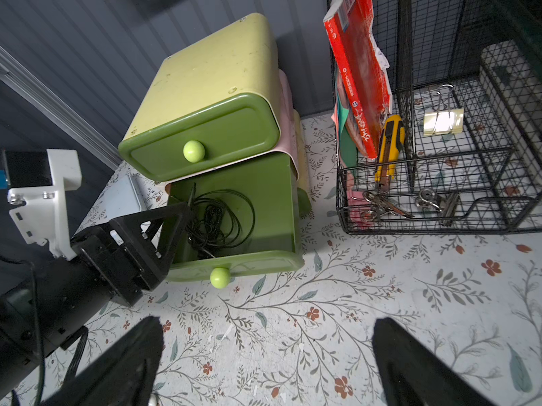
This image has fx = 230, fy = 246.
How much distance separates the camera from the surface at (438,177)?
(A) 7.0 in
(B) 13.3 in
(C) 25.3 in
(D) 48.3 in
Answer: (B)
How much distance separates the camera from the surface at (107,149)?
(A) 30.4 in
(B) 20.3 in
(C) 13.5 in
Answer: (A)
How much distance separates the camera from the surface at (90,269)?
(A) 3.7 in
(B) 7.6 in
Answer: (B)
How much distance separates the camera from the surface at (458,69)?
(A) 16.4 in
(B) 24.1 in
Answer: (A)
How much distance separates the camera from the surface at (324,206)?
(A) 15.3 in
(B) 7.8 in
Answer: (A)
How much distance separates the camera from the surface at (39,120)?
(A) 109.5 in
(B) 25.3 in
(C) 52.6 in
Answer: (B)
